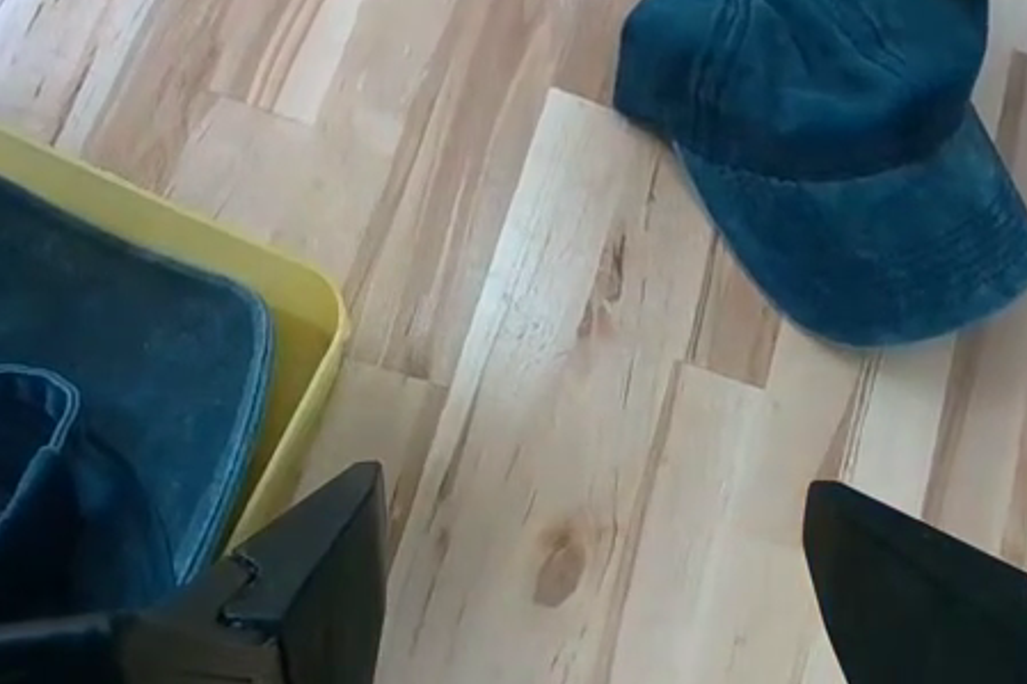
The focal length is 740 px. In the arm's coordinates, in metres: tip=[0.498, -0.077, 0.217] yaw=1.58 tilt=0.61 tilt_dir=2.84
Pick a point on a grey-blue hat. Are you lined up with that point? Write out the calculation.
Grey-blue hat: pixel (797, 72)
Spot straight below the gripper: (504, 547)
Error right in the image ≈ 0.109 m
Error up in the image ≈ 0.190 m
Image right, in the arm's axes = (cos(yaw), sin(yaw)) = (cos(1.58), sin(1.58)) = (-0.009, 1.000)
Image up, in the arm's axes = (-sin(yaw), cos(yaw)) = (-1.000, -0.009)
Move = error right × image right + error up × image up = 0.109 × (-0.009, 1.000) + 0.190 × (-1.000, -0.009) = (-0.191, 0.107) m
Goal = tip + move = (0.498, -0.077) + (-0.191, 0.107) = (0.307, 0.030) m
Length of the move = √((-0.191)² + 0.107²) = 0.219 m
Lined up (within 0.02 m)? 0.219 ≥ 0.02, so no
